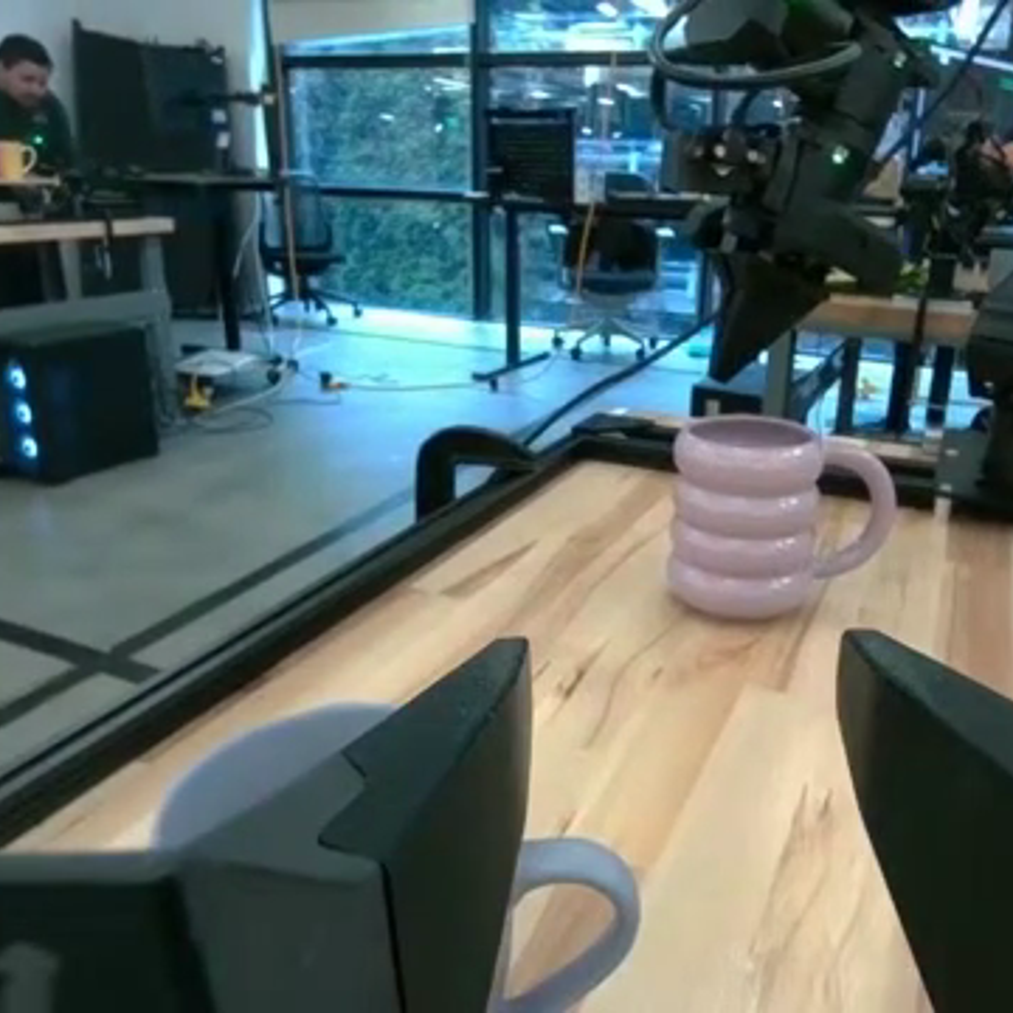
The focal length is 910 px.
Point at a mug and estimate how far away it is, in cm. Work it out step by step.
Location: (747, 564)
Edge pixels: (778, 614), (787, 420)
Span in pixels = √((787 - 778)² + (614 - 420)²) = 194 px
Physical span ≈ 11.7 cm
Distance from the camera = focal length · physical span / span in pixels = 910 · 11.7 / 194 = 54.9 cm
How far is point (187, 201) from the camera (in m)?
3.69
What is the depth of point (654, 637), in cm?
51.8
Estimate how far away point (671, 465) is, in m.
0.81
